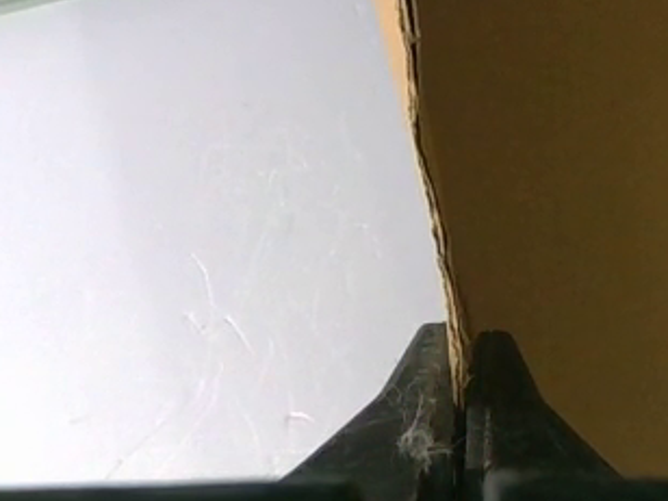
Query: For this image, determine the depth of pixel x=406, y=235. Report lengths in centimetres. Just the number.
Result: 72
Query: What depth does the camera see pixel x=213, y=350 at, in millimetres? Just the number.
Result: 706
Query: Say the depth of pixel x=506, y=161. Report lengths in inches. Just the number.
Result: 6
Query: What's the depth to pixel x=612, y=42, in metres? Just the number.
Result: 0.16
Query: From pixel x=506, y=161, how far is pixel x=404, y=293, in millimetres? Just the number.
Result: 549
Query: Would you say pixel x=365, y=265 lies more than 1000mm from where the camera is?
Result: No.
